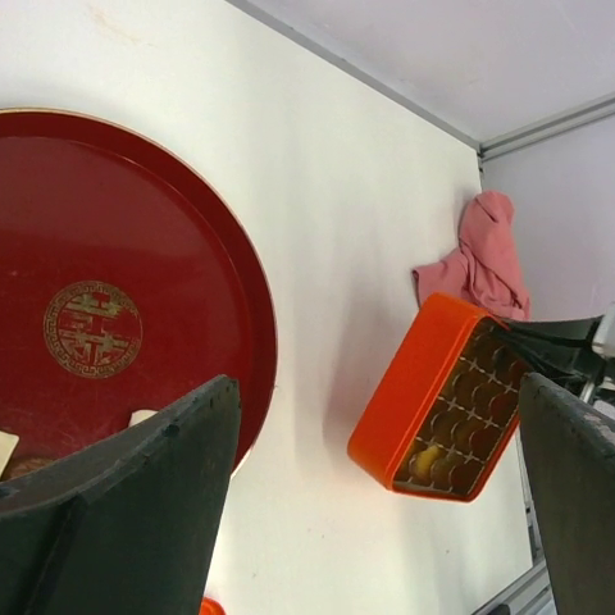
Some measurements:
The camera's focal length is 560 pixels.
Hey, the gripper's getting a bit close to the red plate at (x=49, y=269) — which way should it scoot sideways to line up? left
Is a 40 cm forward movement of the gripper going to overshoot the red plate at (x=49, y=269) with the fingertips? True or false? True
